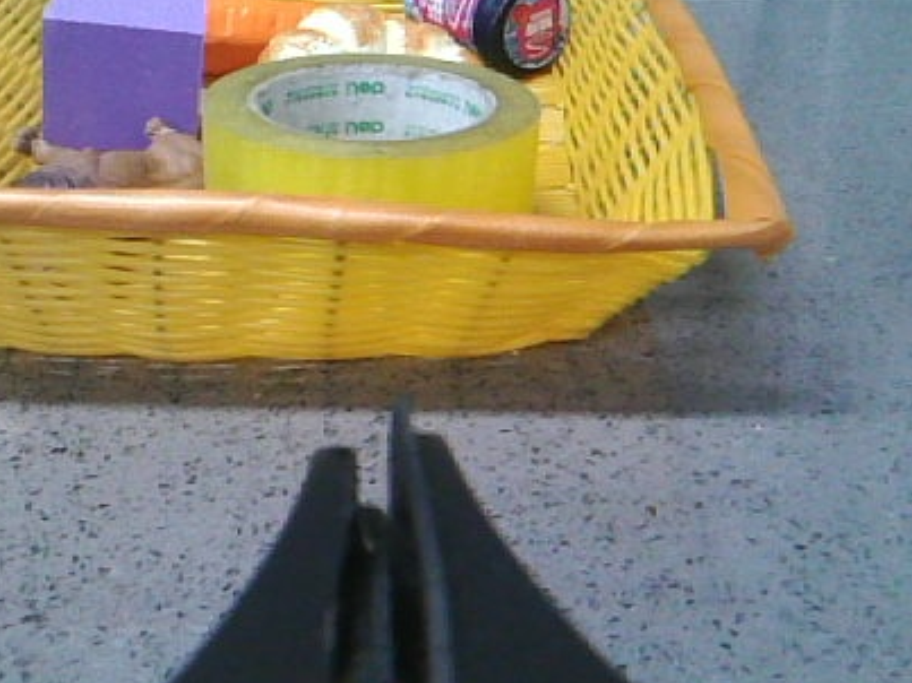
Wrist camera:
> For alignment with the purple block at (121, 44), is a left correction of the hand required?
Yep
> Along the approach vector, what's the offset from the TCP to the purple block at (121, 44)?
Approx. 31.8 centimetres
